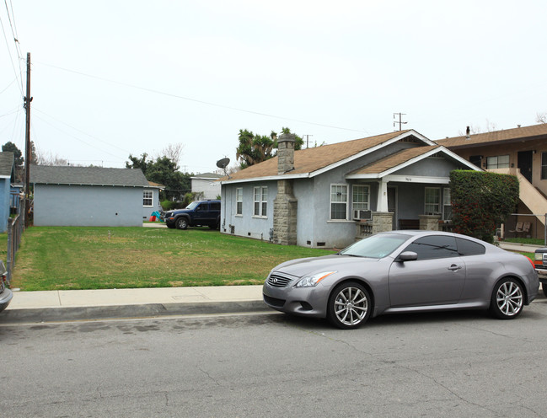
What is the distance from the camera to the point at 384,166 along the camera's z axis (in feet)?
65.6

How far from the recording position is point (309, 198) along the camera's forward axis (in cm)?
2106

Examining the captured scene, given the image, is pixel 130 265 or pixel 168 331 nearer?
pixel 168 331

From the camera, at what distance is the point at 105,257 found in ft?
49.5

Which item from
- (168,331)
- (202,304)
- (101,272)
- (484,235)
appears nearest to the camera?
(168,331)

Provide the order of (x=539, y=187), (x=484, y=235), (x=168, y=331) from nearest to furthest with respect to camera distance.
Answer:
(x=168, y=331) < (x=484, y=235) < (x=539, y=187)

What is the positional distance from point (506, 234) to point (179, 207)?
1225 inches

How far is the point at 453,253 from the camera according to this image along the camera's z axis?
336 inches

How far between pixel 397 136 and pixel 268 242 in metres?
7.35

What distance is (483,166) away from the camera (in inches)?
1104

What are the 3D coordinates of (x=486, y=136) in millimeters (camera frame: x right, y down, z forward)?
(12023, -4111, 29047)

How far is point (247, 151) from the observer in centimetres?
4209

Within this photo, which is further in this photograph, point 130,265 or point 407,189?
point 407,189

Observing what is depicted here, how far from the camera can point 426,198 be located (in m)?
23.2

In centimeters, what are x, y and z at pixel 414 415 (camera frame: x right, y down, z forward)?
(121, 178, 444)

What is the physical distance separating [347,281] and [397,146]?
15841 mm

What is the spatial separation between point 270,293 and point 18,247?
40.9ft

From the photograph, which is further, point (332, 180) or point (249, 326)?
point (332, 180)

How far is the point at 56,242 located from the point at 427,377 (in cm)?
1777

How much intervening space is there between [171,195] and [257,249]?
38.6 m

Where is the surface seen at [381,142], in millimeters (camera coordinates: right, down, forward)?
(4538, -2819, 21672)

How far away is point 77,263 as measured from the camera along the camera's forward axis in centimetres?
1358

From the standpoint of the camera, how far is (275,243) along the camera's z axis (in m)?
22.6
